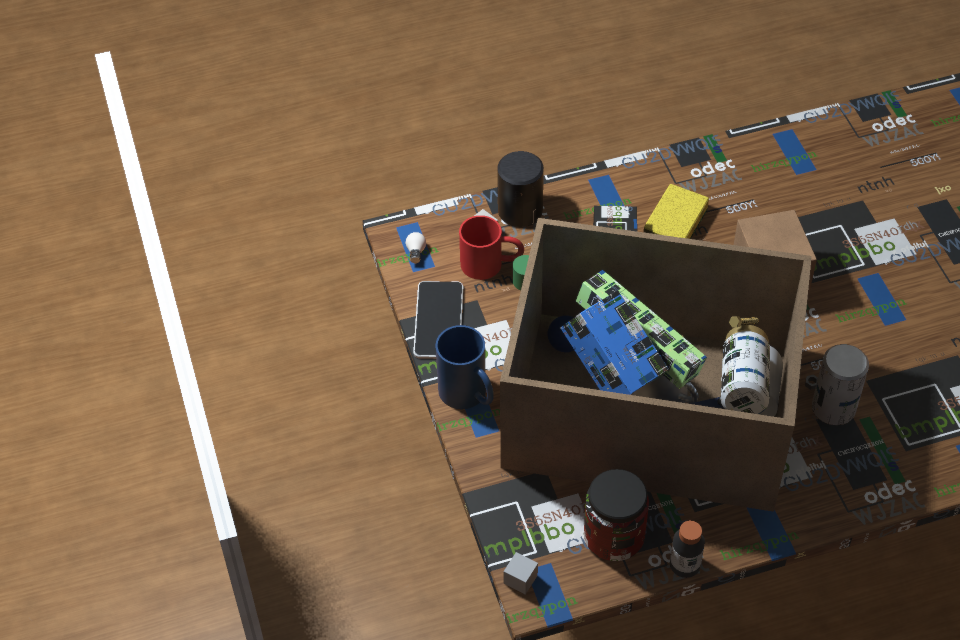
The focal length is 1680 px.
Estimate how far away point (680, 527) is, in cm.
229.3
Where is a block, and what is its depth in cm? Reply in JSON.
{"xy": [520, 573], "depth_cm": 232.0}
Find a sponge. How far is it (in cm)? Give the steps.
Location: (677, 213)
Edge pixels: (657, 204), (696, 226)
Size in the image = √((696 − 657)² + (226 − 204)²) = 45 px
Real size ≈ 7.5 cm
Distance from the camera = focal length × real size ÷ size in the image = 1680 × 7.5 ÷ 45 = 280.0 cm
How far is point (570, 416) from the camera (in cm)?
232.5
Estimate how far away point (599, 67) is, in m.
3.961
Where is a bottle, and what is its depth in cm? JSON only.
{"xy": [687, 550], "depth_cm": 229.7}
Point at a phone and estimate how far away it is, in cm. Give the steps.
Location: (436, 314)
Edge pixels: (416, 318), (461, 321)
Size in the image = √((461 − 416)² + (321 − 318)²) = 45 px
Real size ≈ 7.1 cm
Distance from the camera = focal length × real size ÷ size in the image = 1680 × 7.1 ÷ 45 = 265.1 cm
